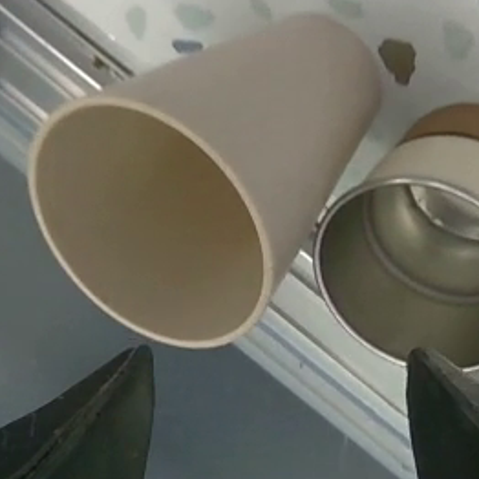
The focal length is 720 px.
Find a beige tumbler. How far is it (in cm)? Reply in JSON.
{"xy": [183, 183], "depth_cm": 25.9}
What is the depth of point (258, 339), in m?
0.412
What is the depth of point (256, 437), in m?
0.463
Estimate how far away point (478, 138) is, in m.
0.251
